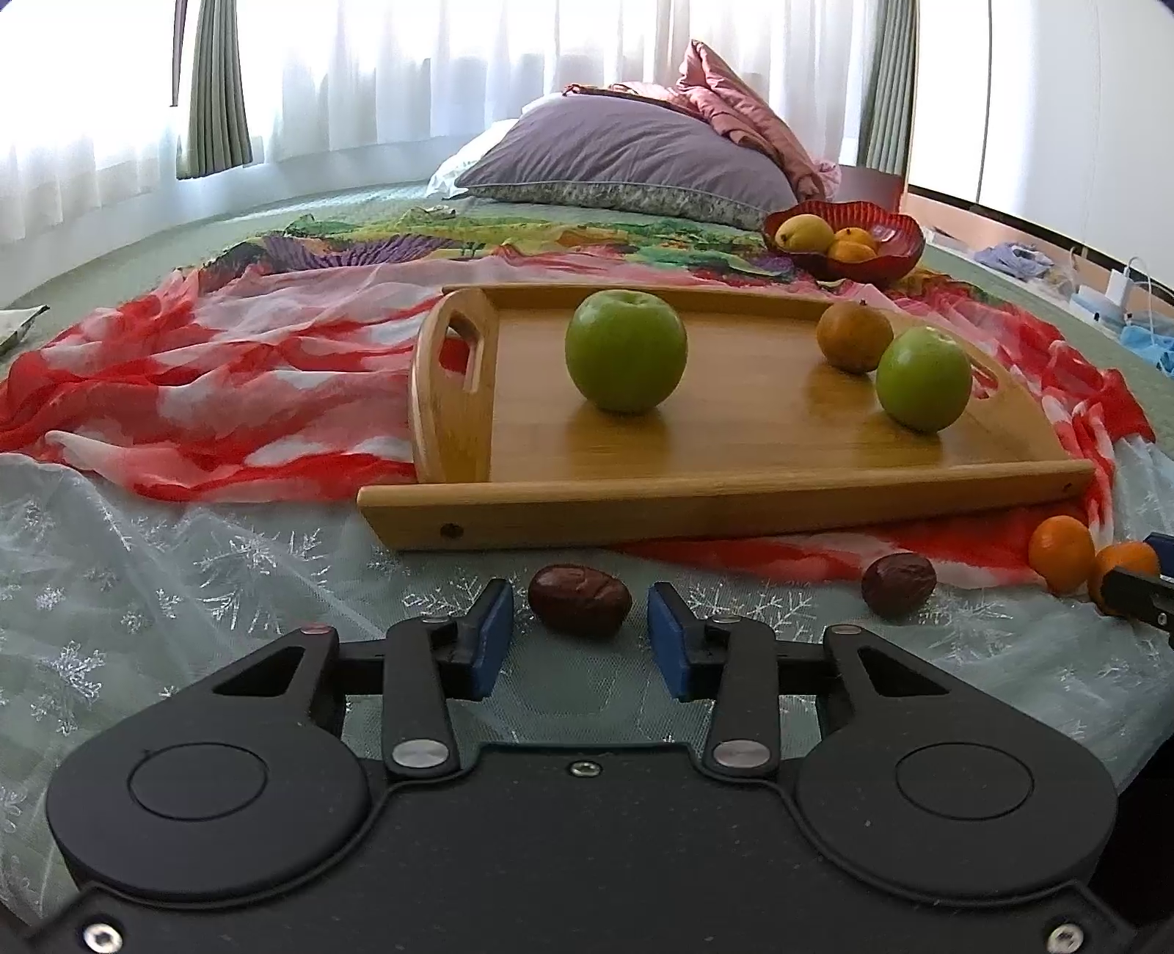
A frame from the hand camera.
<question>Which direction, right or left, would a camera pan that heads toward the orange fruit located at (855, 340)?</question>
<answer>right</answer>
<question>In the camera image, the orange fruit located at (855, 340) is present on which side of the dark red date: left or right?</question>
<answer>right</answer>
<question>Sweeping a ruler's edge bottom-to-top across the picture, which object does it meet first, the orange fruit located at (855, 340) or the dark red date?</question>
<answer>the dark red date</answer>
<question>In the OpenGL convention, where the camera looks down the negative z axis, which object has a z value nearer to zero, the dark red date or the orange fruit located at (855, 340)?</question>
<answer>the dark red date</answer>
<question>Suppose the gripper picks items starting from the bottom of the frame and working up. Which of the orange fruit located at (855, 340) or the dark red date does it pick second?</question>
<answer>the orange fruit</answer>
